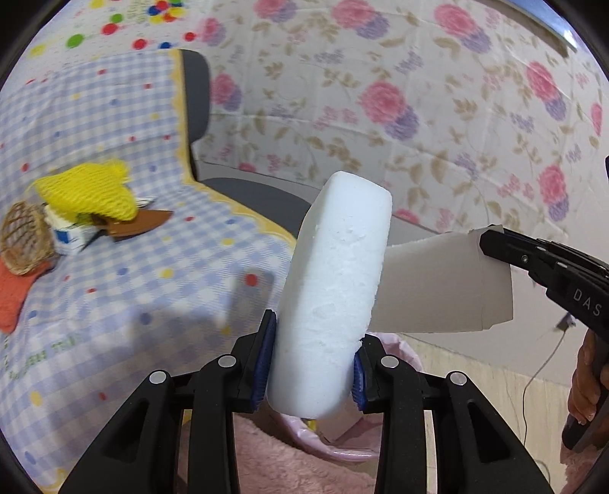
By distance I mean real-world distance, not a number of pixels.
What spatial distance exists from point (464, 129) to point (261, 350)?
0.583m

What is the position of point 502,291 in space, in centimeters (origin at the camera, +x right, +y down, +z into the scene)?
(13.8, 2.3, 12.1)

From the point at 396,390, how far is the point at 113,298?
9.79 inches

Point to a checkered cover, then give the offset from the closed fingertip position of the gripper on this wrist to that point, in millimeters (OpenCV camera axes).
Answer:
(133, 285), offset (-183, -6, 68)

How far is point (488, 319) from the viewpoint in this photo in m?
0.129

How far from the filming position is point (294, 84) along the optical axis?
0.491 m

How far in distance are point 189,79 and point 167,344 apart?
1.756ft

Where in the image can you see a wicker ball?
[23,243]

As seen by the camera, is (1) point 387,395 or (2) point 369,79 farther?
(2) point 369,79

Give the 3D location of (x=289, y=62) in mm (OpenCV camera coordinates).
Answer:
(-43, -520, 457)

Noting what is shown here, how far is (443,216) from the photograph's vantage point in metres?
0.513

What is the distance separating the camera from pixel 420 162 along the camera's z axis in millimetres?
474

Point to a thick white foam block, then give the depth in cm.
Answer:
(339, 289), 8.2 cm

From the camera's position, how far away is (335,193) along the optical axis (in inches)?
3.49

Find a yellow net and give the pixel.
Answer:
(91, 194)

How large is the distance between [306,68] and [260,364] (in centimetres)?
64.7

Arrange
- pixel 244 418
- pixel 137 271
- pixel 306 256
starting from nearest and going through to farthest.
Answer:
pixel 306 256, pixel 137 271, pixel 244 418

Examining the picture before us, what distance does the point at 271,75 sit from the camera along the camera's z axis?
1.623ft

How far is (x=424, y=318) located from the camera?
16.1cm

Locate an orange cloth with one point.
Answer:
(11, 296)

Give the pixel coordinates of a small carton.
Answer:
(69, 236)

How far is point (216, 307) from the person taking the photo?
0.215 metres

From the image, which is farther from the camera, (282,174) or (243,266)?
(282,174)
